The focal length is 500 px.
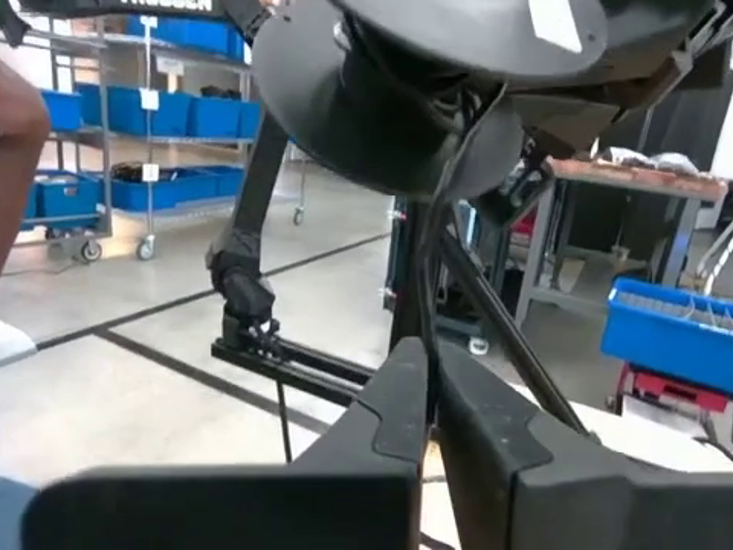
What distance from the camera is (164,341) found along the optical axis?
228.7cm

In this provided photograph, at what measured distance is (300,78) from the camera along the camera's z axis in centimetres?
11.2

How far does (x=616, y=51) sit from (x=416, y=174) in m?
0.077

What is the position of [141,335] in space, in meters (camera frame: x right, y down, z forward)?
(-1.047, 0.281, 2.333)

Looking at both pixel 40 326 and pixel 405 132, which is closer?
pixel 405 132

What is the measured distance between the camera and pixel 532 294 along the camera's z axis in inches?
93.47

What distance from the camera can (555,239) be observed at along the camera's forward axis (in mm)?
2734

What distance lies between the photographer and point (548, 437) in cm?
6.4

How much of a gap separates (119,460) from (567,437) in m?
1.754

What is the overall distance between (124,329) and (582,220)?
2695 mm

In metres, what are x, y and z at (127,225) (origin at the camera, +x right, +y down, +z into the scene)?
(-1.652, -0.344, 3.474)

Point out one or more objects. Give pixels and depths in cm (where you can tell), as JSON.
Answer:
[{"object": "spool", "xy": [397, 77], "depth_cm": 10.3}, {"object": "cord", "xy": [426, 275]}]

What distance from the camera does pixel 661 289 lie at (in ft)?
6.264

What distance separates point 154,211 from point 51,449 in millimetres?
2135

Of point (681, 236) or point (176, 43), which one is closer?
point (681, 236)

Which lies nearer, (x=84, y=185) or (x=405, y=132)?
(x=405, y=132)

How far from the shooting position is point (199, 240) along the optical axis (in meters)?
3.896

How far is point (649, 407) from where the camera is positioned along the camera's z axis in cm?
185.5
